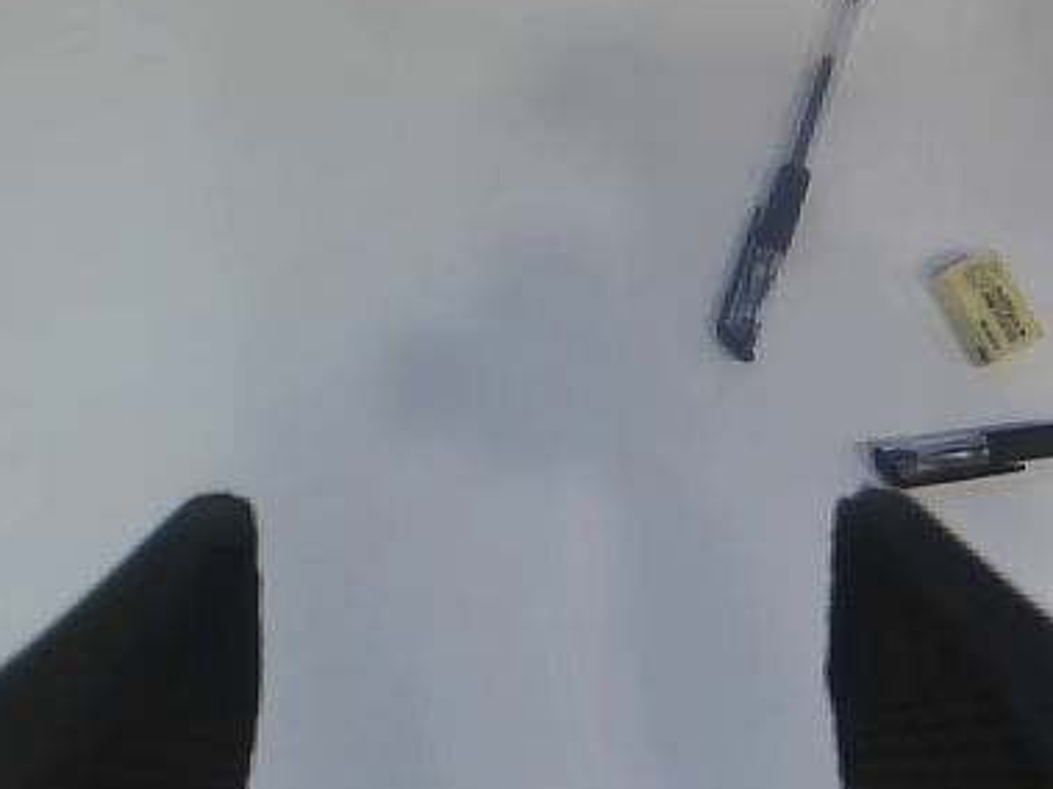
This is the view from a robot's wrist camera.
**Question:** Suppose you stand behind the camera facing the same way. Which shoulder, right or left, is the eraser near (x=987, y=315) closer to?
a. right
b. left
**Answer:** a

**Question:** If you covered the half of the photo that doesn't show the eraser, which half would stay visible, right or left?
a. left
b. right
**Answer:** b

